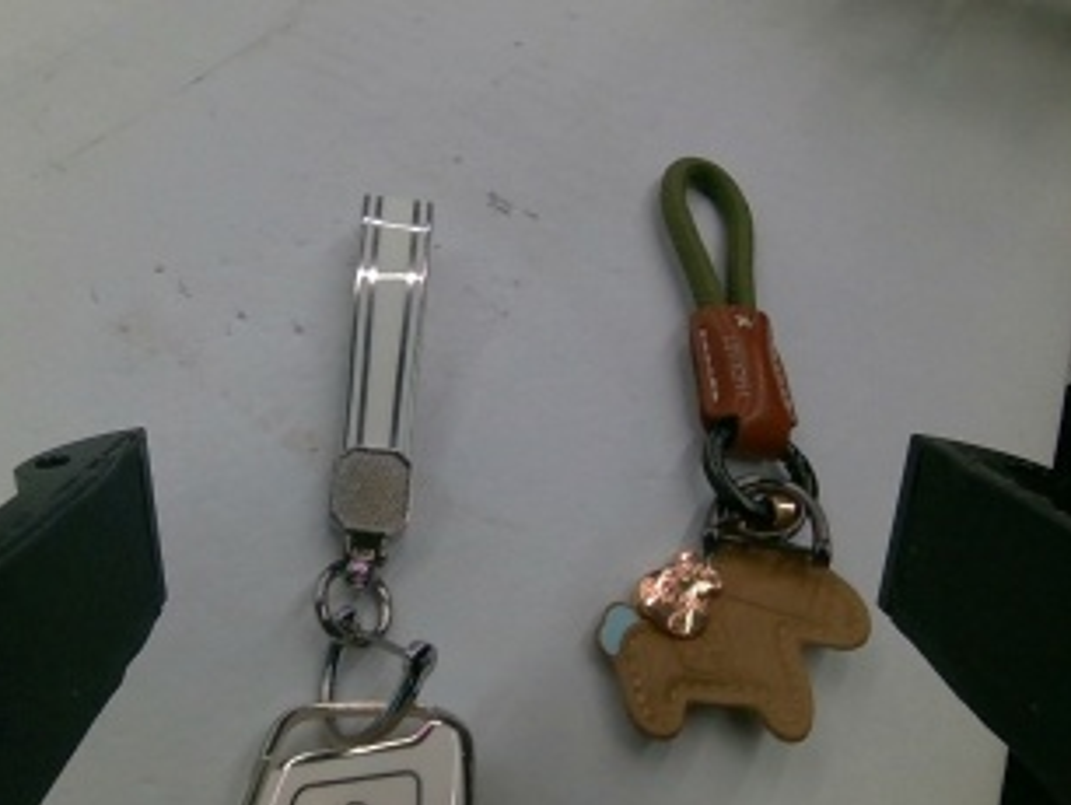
Query: What's the minimum gripper opening that fits around the copper-coloured charm at pixel 677,586 in centimeters?
Result: 1.3 cm
Query: Please determine how far apart the keychain at pixel 365,761 and the copper-coloured charm at pixel 677,586 are. Give it in centimeters.
Result: 7.3 cm
Query: How far is the keychain at pixel 365,761 from me, looking through this camera in centimeters?
Result: 12.3 cm
